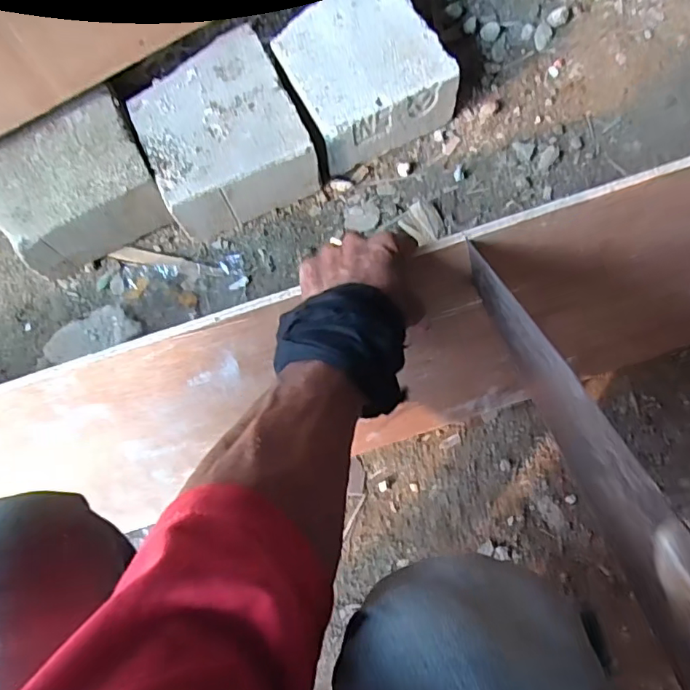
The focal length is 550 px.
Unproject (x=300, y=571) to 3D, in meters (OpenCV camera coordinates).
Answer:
(-0.019, 0.097, 0.236)

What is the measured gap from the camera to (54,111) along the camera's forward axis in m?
0.733

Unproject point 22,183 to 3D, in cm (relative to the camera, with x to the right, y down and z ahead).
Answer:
(-41.4, -20.8, 70.7)

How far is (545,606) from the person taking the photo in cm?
21.7

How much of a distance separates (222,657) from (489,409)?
1.633 feet

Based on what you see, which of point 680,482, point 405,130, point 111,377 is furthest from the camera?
point 405,130

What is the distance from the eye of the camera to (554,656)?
198 mm

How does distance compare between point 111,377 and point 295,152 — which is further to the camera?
point 295,152

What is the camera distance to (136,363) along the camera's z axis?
46.3 centimetres

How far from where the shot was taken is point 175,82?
74.4 cm

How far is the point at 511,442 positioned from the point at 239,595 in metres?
0.499

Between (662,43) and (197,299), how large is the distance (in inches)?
31.00

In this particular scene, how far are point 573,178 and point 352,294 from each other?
21.01 inches

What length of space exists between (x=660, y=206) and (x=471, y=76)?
46.9 cm

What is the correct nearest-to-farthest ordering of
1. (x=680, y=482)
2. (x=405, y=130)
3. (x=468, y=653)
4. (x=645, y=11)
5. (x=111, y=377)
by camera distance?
(x=468, y=653) < (x=111, y=377) < (x=680, y=482) < (x=405, y=130) < (x=645, y=11)

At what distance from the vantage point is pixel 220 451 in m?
0.283

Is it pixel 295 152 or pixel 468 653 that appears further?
pixel 295 152

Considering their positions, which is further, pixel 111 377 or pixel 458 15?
pixel 458 15

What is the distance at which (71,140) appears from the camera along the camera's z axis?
72.0 centimetres

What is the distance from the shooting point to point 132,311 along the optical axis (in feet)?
2.423

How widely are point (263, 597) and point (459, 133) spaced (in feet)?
2.484

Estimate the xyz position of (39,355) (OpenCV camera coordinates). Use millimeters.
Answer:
(-413, 14, 744)

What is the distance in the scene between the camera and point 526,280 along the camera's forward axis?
0.495 meters
